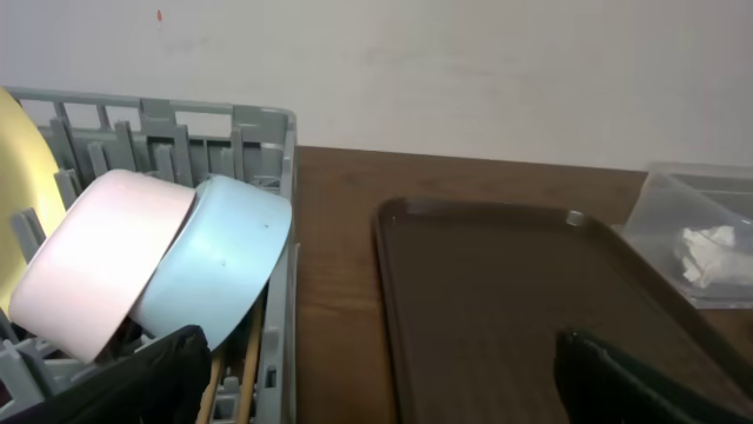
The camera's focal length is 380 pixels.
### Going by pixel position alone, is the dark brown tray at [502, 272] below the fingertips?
No.

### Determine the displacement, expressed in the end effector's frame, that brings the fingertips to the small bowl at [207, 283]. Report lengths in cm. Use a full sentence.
It's 8.6 cm to the left, 4.4 cm down and 8.6 cm forward in the gripper's frame.

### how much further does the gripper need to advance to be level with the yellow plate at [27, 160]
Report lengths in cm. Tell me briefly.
About 20.0 cm.

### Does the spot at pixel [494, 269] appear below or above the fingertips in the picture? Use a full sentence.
The spot at pixel [494, 269] appears above the fingertips in the picture.

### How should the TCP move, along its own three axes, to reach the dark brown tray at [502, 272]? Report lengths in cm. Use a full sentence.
It's 12.7 cm to the right, 15.6 cm down and 25.5 cm forward.

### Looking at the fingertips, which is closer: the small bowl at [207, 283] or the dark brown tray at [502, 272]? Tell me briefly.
The nearer one: the small bowl.

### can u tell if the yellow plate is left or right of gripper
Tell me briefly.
From what I can see, left.

